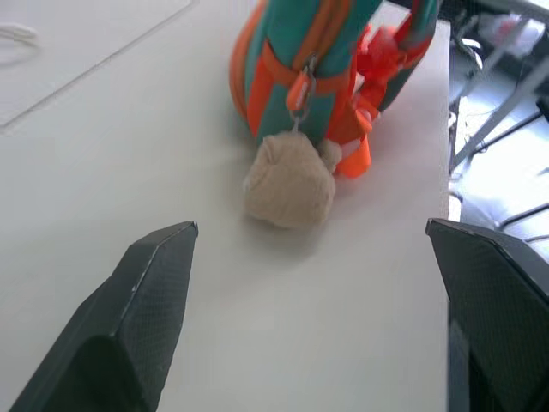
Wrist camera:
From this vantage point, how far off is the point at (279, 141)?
22.6 centimeters
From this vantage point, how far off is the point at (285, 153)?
22.2 centimeters
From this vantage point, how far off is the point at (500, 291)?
6.9 centimeters
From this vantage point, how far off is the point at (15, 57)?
30.5 centimeters
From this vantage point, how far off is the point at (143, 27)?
37.2 centimeters
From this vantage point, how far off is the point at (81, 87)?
30.0 centimeters
